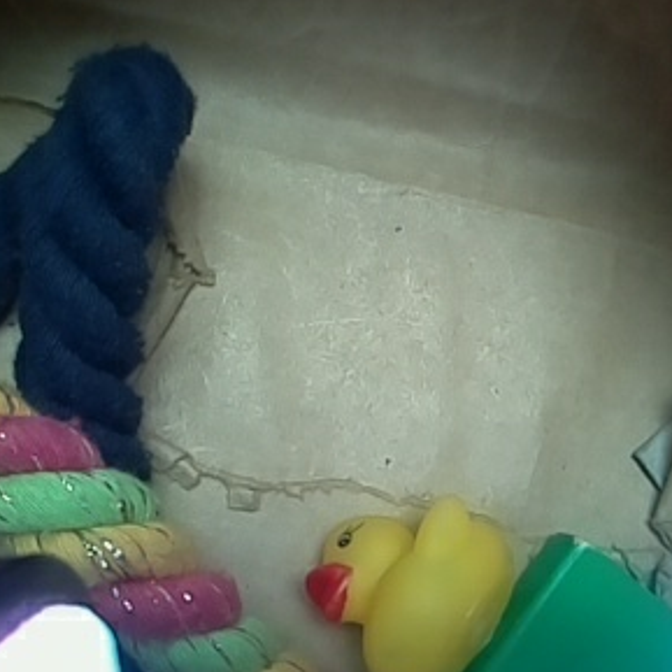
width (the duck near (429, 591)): 0.028m
